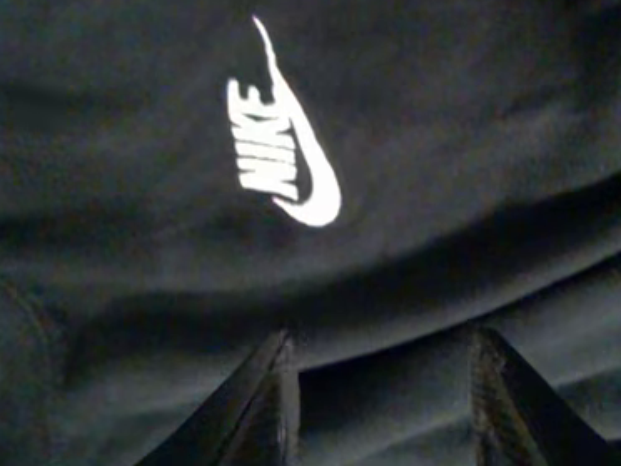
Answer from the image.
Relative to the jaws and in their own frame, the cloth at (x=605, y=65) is 55 mm to the right, 35 mm up and 64 mm forward.
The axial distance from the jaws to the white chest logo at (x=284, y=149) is 56 mm.
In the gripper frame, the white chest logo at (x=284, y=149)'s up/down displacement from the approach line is 15 mm up.
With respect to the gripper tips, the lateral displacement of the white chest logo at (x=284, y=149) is 26 mm to the left.
